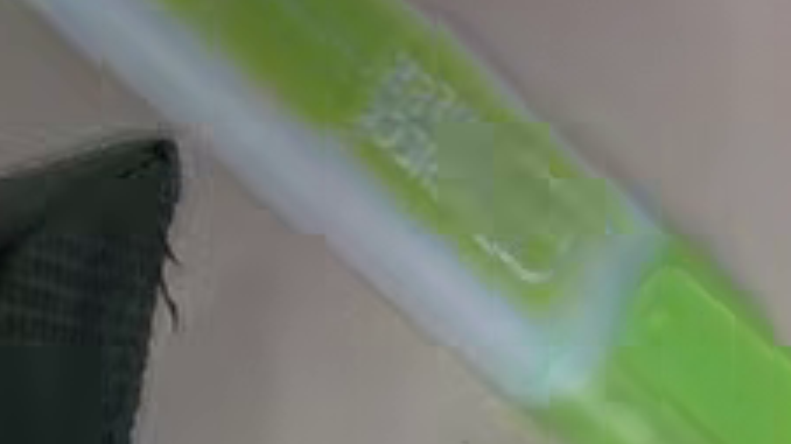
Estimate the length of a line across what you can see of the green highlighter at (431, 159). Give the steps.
Actual size ≈ 2.9 cm
Endpoints: (344, 257), (499, 85)
Size in the image = √((499 − 344)² + (257 − 85)²) = 232 px
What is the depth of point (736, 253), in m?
0.202
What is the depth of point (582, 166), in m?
0.179
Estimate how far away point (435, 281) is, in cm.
16.2
